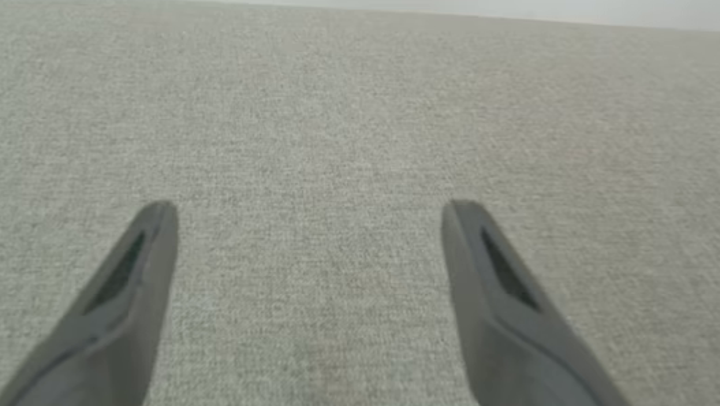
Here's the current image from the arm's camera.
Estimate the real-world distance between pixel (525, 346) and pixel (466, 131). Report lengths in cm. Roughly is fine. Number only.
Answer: 18
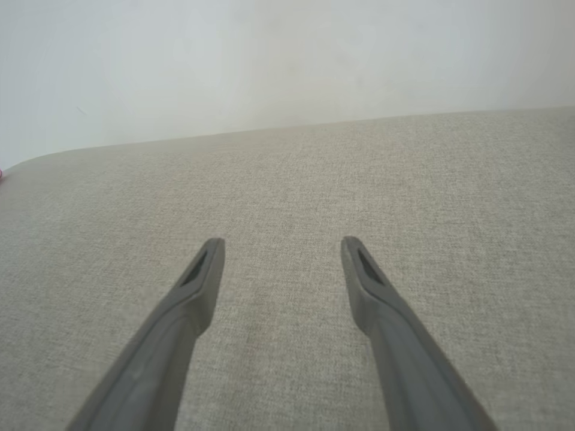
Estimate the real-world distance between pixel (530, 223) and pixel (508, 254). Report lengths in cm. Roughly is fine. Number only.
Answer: 3
